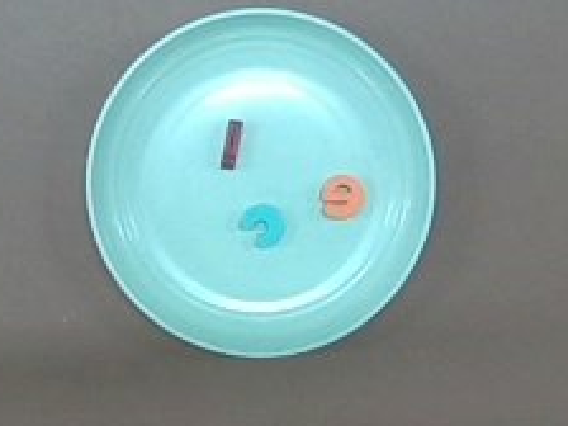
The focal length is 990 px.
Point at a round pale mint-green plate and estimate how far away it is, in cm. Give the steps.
Pixel: (323, 105)
Opposite edges: (87, 182), (434, 182)
Span in the image = 434 - 87 = 347 px
Real span ≈ 19.8 cm
Distance = focal length × real span / span in the image = 990 × 19.8 / 347 = 56.5 cm
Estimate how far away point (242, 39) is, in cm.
55.3
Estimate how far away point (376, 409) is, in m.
0.61
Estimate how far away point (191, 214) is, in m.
0.58
